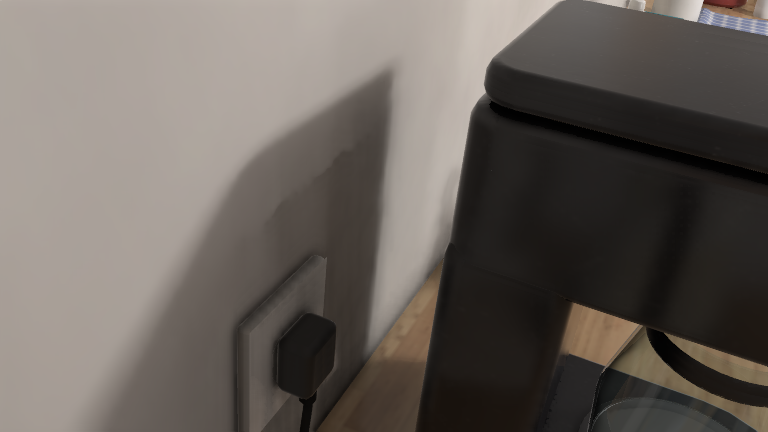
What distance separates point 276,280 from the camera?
40.8cm

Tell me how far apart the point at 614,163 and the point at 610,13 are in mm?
158

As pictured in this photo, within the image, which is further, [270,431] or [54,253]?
[270,431]

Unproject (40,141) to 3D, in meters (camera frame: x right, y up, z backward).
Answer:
(-0.106, 0.023, -0.223)

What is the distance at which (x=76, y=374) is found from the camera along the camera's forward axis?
271 mm

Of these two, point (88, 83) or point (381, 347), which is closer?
point (88, 83)

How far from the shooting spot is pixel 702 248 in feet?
1.080

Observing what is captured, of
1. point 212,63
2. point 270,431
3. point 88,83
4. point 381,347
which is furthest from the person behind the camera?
point 381,347

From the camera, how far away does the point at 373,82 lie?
17.89 inches

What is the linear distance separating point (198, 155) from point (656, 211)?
0.676 feet

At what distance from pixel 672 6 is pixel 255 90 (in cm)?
164.3

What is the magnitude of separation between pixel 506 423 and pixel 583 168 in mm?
170

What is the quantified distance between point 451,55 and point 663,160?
0.973ft

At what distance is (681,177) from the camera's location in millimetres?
319

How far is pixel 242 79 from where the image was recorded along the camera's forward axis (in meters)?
0.316

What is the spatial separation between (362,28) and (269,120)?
0.331 ft

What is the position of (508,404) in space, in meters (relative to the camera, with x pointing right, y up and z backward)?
(0.072, -0.109, -0.417)

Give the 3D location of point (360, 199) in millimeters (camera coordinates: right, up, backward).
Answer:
(-16, 11, -494)

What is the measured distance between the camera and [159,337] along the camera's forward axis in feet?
1.036

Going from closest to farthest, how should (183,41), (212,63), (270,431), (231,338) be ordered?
1. (183,41)
2. (212,63)
3. (231,338)
4. (270,431)

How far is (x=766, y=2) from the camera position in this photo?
187.1 cm

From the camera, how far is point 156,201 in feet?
0.936

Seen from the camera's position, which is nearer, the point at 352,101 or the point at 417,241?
the point at 352,101
